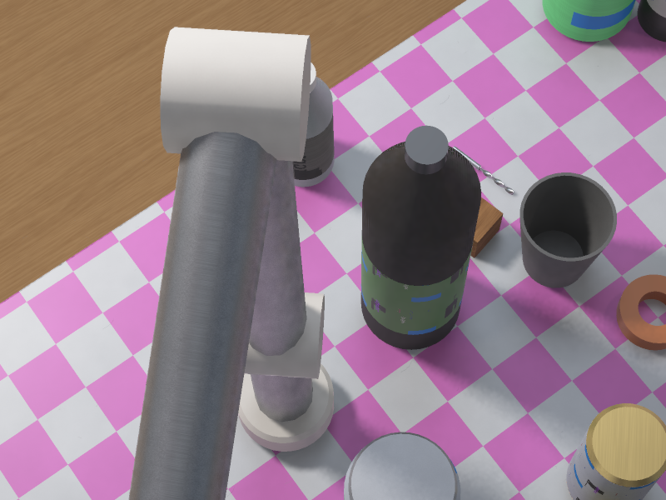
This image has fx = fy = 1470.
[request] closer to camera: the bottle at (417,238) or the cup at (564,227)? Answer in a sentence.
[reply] The bottle is nearer.
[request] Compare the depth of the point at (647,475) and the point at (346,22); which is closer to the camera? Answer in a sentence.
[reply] That's the point at (647,475).
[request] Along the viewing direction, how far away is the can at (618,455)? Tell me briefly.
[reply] Approximately 3.7ft.
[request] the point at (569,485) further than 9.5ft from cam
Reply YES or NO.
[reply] NO.
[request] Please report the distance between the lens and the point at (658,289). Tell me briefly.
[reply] 4.2ft from the camera.
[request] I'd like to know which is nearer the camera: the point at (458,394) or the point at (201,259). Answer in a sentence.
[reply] It looks like the point at (201,259) is nearer.
